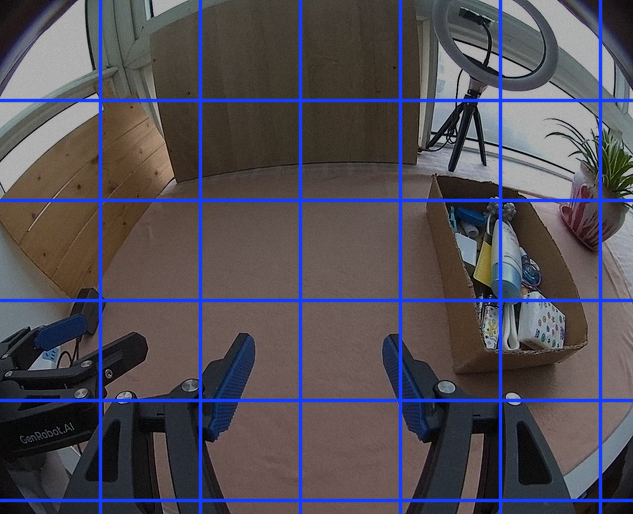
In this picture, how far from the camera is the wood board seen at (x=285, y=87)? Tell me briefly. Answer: Depth: 0.358 m.
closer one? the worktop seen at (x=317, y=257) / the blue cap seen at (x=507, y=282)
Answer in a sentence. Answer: It looks like the blue cap is nearer.
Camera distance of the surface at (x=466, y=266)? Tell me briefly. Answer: About 0.242 m from the camera.
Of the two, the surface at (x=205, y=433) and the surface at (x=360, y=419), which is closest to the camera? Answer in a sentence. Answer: It's the surface at (x=205, y=433).
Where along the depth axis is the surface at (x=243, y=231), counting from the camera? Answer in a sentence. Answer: It's roughly 0.345 m from the lens.
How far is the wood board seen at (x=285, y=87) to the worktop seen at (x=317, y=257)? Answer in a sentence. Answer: It comes to 0.342 m.
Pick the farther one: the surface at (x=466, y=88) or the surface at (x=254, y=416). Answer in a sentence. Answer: The surface at (x=466, y=88) is more distant.
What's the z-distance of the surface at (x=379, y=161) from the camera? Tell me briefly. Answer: Roughly 0.452 m.
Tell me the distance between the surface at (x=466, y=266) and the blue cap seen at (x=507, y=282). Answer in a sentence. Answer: They're about 0.058 m apart.
